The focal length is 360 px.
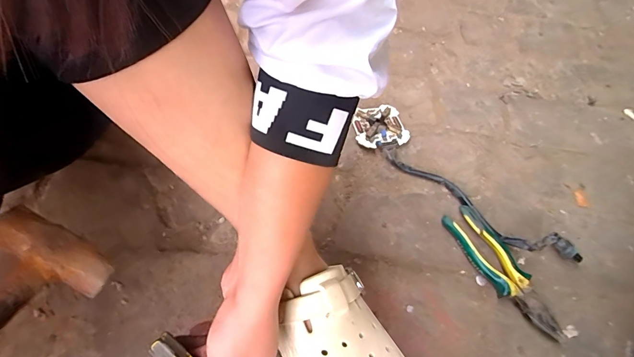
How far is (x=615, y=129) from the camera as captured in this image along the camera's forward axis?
2.032ft

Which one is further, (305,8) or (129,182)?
(129,182)

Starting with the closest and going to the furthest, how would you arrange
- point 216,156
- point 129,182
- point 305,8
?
point 305,8, point 216,156, point 129,182

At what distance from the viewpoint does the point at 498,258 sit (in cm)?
48.0

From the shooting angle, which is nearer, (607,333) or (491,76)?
(607,333)

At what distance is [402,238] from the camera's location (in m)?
0.498

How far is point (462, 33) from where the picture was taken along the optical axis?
748 millimetres

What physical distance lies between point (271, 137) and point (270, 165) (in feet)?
0.061

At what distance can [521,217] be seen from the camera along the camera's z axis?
20.59 inches

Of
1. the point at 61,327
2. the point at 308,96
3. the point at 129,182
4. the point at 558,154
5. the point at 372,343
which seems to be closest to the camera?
the point at 308,96

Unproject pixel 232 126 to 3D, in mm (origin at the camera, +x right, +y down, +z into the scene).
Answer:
(-58, -35, 244)

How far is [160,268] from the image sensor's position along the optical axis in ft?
1.493

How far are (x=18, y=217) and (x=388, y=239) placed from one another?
1.337 feet

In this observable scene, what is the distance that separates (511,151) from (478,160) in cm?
6.0

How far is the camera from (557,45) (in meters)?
0.741

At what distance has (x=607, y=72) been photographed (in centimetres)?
70.3

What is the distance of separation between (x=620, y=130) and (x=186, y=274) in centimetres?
74.0

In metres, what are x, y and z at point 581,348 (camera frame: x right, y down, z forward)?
(0.329, 0.211, 0.444)

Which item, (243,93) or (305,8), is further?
(243,93)

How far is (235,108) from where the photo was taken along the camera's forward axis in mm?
239

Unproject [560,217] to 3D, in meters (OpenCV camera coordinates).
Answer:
(0.361, 0.058, 0.529)

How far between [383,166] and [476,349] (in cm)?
27.5

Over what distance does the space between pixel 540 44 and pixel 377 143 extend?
1.535ft
